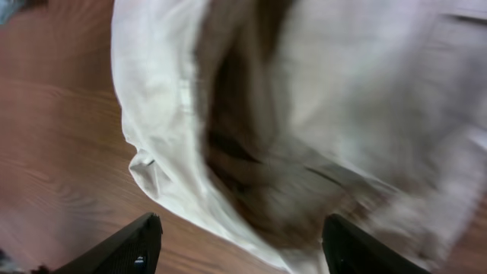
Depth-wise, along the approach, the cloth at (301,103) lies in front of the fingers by 115 mm.
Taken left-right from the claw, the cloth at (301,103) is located 47 mm to the right.
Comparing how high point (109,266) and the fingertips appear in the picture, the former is lower.
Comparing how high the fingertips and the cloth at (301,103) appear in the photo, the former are lower.
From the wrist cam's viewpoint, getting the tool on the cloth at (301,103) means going up.
